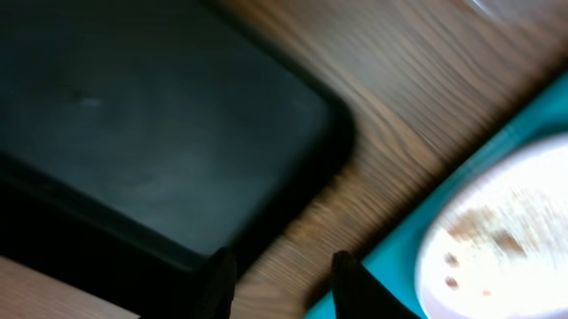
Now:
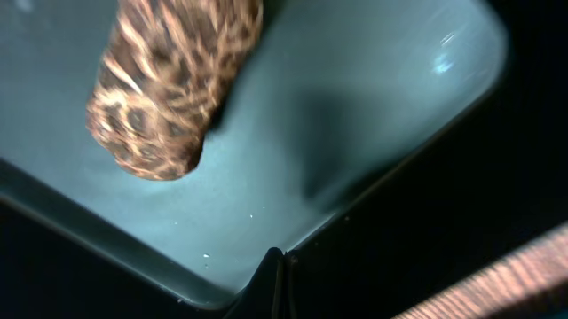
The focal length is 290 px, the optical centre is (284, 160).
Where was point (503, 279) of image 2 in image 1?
[363, 210]
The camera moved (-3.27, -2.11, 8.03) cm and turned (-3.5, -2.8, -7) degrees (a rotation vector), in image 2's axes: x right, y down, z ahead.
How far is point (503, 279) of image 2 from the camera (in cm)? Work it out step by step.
Match in image 1: (363, 210)
Lens distortion: small
Without the rotation = (363, 210) rotated by (3.5, 2.8, 7) degrees = (372, 203)
Shift in x = 372 − 503 = -131 px
Pixels from centre = 372 − 284 = 88 px
Depth = (focal length × move right − pixels from centre × move ahead) / shift = (290 × (-3.27) − 88 × 8.03) / (-131) = (-948.3 − 706.64) / (-131) = -1654.94 / (-131) = 12.6 cm
